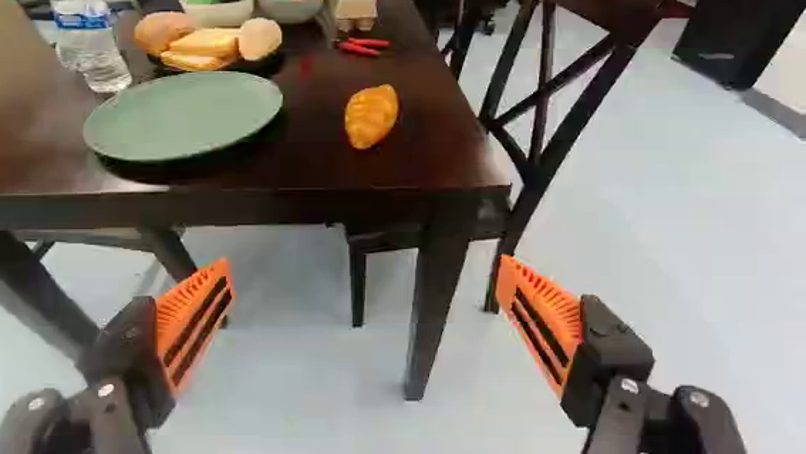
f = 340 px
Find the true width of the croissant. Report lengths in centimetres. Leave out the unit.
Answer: 7.0
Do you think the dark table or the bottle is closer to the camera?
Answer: dark table
